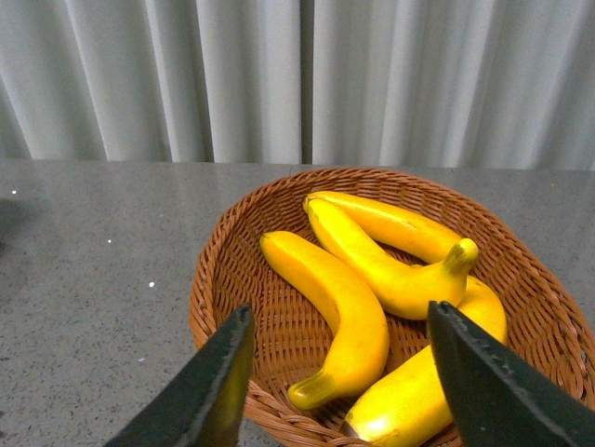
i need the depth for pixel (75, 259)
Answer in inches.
15.5 in
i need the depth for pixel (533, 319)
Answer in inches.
10.2 in
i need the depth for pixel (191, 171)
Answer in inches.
24.2 in
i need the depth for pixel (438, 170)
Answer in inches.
24.7 in
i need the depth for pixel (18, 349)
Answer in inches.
11.4 in
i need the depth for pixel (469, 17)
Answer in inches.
21.0 in
